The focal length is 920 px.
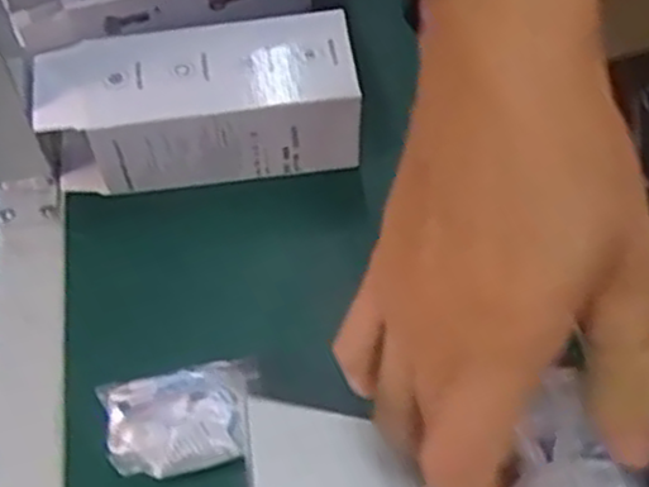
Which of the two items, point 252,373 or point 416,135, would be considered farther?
point 252,373

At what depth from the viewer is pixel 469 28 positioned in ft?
0.888

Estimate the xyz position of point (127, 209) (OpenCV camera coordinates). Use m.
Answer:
(-0.124, -0.021, 0.578)

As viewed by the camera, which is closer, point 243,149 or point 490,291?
point 490,291

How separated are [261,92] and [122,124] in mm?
81

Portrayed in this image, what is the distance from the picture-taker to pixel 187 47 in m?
0.548

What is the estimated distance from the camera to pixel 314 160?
0.579 meters

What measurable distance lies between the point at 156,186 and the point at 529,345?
37.4cm

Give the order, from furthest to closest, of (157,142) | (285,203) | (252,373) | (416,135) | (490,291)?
(285,203)
(157,142)
(252,373)
(416,135)
(490,291)

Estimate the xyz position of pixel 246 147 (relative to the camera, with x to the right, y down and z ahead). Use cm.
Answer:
(-4.7, -5.8, 55.8)

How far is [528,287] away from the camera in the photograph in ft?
0.809

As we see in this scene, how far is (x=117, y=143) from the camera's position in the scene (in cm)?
53.4

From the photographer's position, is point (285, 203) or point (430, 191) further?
point (285, 203)

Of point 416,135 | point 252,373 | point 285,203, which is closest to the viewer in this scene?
point 416,135

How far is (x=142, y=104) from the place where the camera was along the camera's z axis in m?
0.524

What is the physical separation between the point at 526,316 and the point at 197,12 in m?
0.420

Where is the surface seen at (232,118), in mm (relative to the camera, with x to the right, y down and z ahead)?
(-53, -72, 534)

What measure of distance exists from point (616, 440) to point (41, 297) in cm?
38.1

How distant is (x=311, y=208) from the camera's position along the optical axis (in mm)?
597

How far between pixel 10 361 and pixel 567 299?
1.231 ft

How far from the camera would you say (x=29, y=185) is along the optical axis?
0.577 meters

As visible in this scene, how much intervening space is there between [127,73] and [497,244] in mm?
341

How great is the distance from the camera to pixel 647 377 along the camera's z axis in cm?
26.3
